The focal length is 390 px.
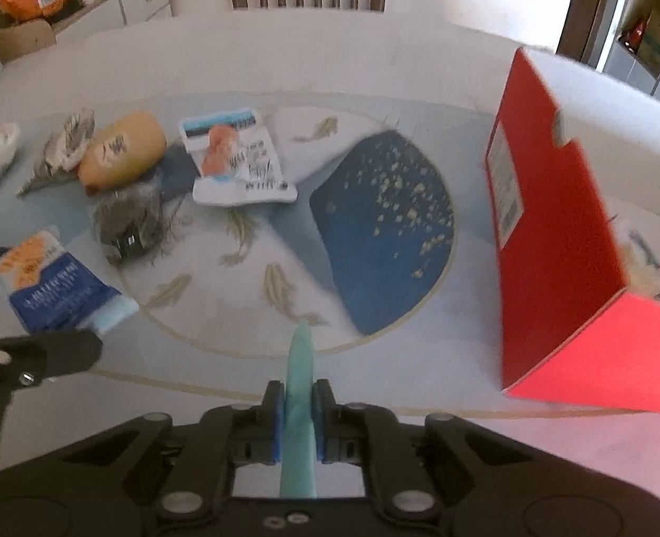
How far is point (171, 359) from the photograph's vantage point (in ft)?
0.677

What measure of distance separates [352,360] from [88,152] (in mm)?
246

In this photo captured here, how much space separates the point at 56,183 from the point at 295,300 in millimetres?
262

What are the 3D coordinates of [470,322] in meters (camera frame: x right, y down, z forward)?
(0.085, 0.031, 0.226)

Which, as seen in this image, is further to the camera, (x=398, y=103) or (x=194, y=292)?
(x=398, y=103)

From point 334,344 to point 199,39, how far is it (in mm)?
481

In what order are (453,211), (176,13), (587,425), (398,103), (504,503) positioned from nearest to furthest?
1. (504,503)
2. (587,425)
3. (453,211)
4. (398,103)
5. (176,13)

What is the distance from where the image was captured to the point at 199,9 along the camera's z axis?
1050 mm

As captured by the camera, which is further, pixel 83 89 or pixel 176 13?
pixel 176 13

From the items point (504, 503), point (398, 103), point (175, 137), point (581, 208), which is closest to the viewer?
point (504, 503)

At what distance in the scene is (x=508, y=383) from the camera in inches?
7.60

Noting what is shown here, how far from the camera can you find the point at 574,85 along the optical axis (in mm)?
233

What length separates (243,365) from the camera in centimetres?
20.6

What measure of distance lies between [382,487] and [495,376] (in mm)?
173

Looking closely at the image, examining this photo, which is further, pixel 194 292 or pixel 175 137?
pixel 175 137

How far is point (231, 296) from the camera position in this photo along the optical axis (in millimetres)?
231

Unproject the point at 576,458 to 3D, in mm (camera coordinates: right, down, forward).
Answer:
(146, 105, 177)

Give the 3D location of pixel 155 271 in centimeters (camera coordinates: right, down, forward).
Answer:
(-11.4, 0.0, 24.0)

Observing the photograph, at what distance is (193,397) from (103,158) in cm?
19.0

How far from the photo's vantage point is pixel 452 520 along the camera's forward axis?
0.049 metres

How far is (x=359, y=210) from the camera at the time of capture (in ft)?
0.897

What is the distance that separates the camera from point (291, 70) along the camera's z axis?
1.303 feet

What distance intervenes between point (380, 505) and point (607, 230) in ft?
0.431
